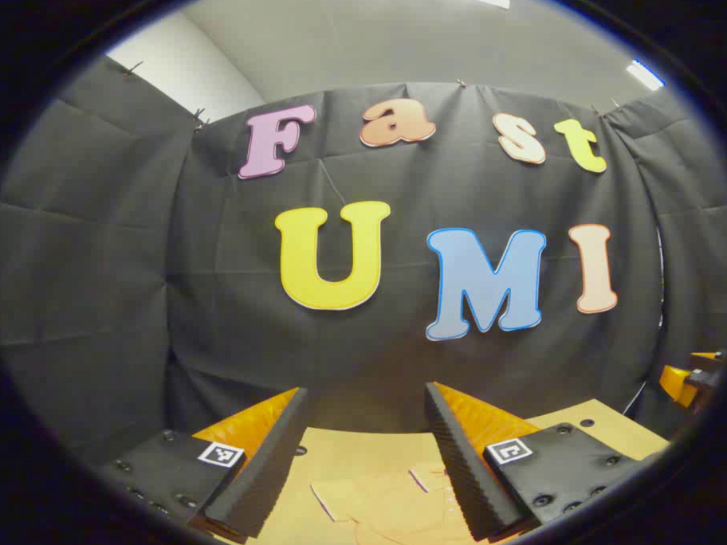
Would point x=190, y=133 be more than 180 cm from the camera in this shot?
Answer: No.
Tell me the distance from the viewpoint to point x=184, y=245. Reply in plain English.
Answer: From where the picture was taken, point x=184, y=245 is about 88.3 cm away.
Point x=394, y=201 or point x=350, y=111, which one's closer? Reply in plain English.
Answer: Of point x=350, y=111 and point x=394, y=201, the lower depth value goes to point x=394, y=201.
